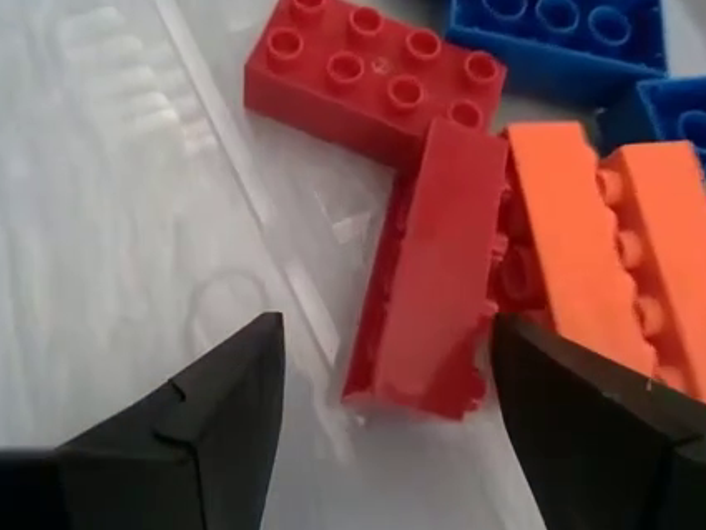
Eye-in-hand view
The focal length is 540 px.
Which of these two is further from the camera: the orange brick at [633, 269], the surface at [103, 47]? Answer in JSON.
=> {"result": "surface at [103, 47]"}
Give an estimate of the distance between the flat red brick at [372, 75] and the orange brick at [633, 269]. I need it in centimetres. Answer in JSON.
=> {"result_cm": 8.0}
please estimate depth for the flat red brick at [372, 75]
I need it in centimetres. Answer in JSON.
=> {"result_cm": 14.0}
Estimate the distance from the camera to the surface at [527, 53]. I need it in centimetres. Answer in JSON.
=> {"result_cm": 15.3}
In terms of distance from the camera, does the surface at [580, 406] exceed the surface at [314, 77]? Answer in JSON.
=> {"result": false}
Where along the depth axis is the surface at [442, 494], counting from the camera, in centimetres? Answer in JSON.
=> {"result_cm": 13.4}
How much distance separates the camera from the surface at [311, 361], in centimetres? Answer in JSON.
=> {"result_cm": 13.7}
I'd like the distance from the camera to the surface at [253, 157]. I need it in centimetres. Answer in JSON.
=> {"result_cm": 14.9}
